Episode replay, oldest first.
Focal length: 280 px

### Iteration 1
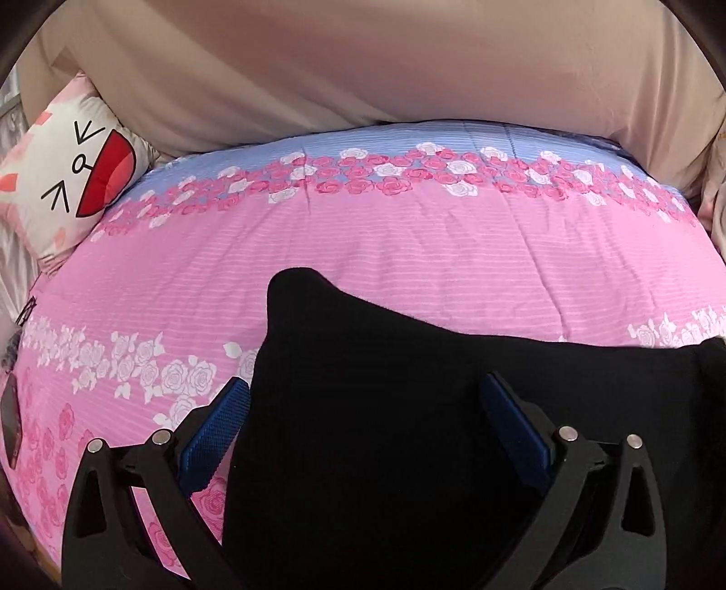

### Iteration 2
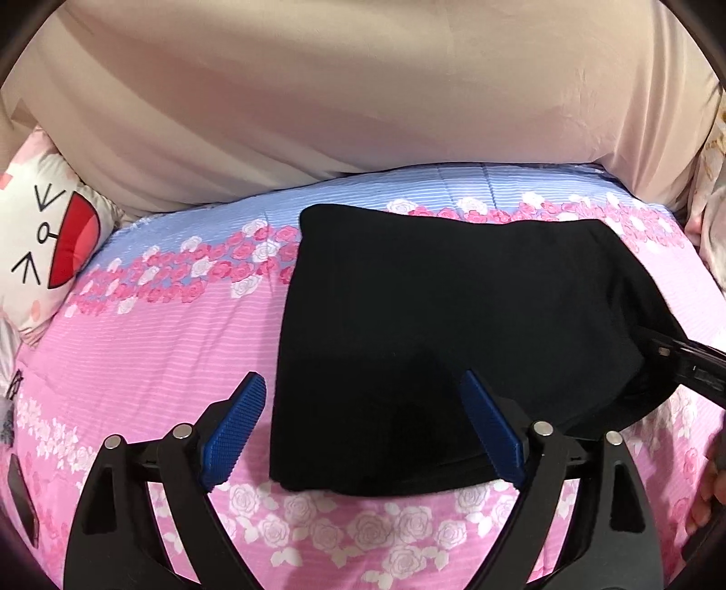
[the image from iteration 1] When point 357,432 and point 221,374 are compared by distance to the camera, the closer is point 357,432.
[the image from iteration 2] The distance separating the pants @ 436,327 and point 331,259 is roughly 9.6 centimetres.
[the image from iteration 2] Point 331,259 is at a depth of 21.3 centimetres.
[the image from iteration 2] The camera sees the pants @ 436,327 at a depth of 16.7 centimetres.
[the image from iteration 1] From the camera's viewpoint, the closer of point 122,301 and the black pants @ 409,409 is the black pants @ 409,409.
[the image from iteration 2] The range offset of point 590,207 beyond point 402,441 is 17.4 centimetres.
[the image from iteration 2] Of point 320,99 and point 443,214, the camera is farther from point 443,214.
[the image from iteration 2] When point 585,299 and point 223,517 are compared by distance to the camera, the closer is point 223,517.
